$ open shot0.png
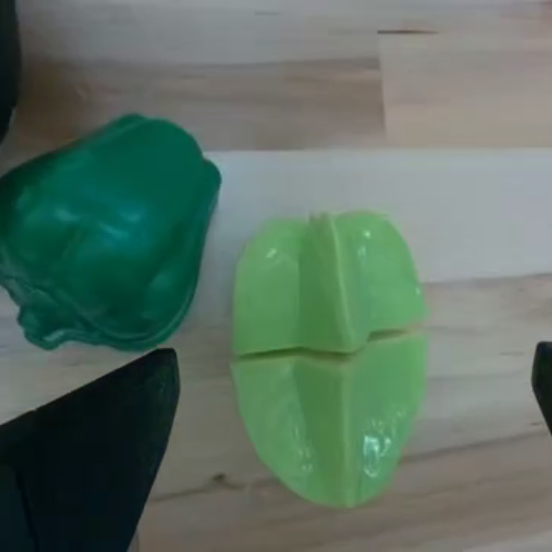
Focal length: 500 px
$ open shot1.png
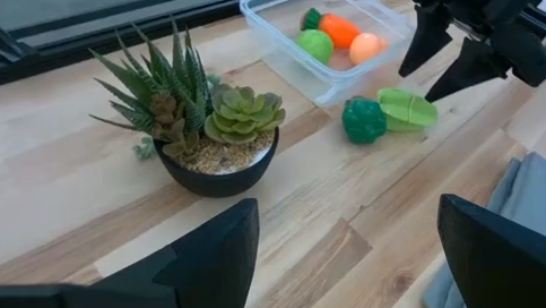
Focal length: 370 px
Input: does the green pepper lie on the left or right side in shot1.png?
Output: right
